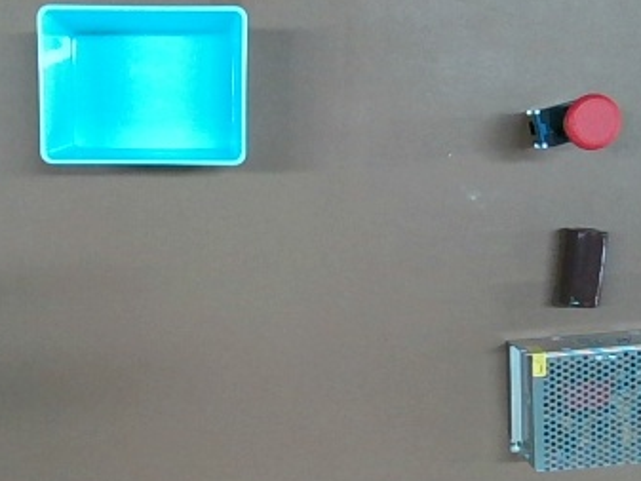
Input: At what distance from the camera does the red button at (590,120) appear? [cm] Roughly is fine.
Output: I'd say 55 centimetres.
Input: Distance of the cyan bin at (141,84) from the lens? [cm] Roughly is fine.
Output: About 57 centimetres.
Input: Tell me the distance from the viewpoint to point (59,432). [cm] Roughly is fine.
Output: It's 60 centimetres away.
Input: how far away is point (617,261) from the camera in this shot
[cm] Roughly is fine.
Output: 64 centimetres, roughly.
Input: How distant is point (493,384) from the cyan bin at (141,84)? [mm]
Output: approx 382 millimetres
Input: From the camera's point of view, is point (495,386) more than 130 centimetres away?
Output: No.
